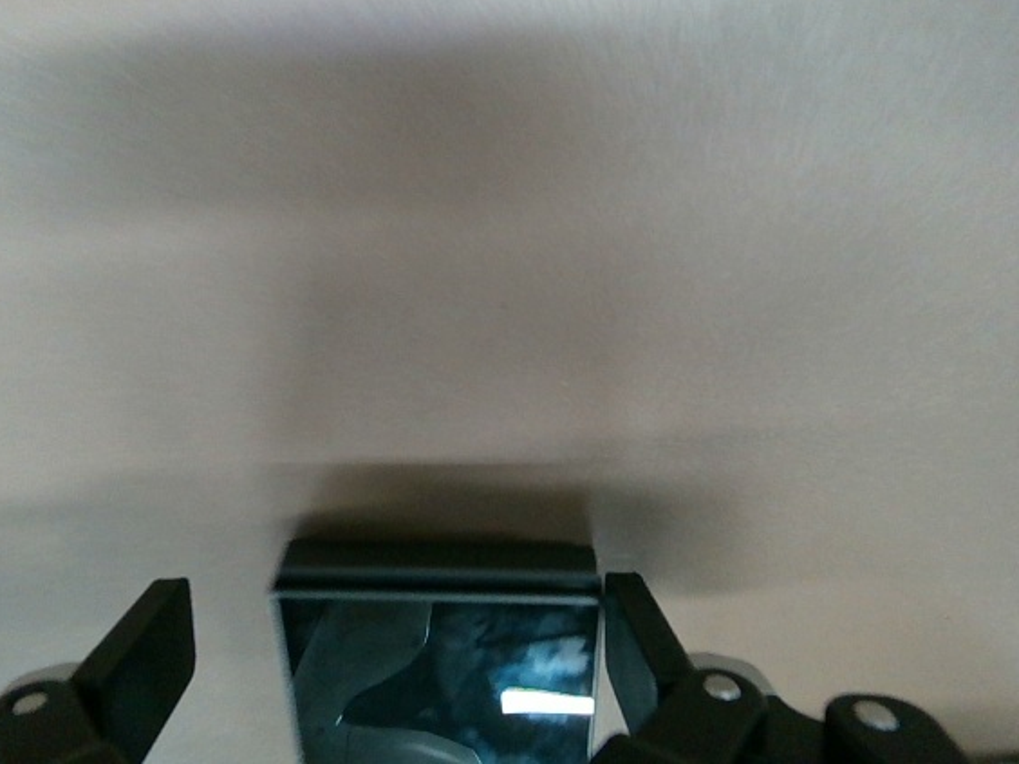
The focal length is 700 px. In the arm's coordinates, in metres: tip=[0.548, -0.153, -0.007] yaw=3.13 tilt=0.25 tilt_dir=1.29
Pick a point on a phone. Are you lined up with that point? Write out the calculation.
Phone: at (438, 652)
Where the gripper would land: (399, 587)
Offset right in the picture ~ 0.010 m
Offset up in the picture ~ -0.007 m
Picture right, in the arm's axes = (cos(yaw), sin(yaw)) = (cos(3.13), sin(3.13)) = (-1.000, 0.012)
Picture up, in the arm's axes = (-sin(yaw), cos(yaw)) = (-0.012, -1.000)
Move = offset right * picture right + offset up * picture up = 0.010 * (-1.000, 0.012) + (-0.007) * (-0.012, -1.000) = (-0.010, 0.007) m
Goal = tip + move = (0.548, -0.153) + (-0.010, 0.007) = (0.538, -0.146) m
Distance to move = sqrt((-0.010)**2 + 0.007**2) = 0.012 m
Lined up (within 0.02 m)? 0.012 < 0.02, so yes
